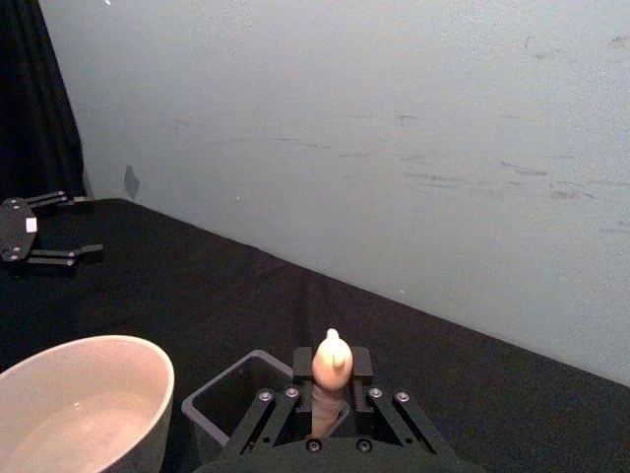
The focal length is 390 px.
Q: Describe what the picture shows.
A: A black robot gripper grasps a pale object with a rounded top over a black-covered surface, with a light bowl and a dark container nearby, another black gripper at the left and a scuffed grey wall behind.
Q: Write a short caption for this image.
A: A black gripper holds a pale, rounded object near a bowl and a dark container.
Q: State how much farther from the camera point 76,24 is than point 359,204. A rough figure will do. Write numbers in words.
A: two hundred sixty-three millimetres
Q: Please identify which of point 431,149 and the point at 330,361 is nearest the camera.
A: the point at 330,361
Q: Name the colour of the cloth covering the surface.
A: The cloth is black.
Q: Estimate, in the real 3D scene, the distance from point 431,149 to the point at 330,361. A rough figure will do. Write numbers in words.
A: three hundred eight millimetres
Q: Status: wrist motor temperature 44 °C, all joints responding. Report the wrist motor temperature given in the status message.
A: The wrist motor temperature is 44 °C.
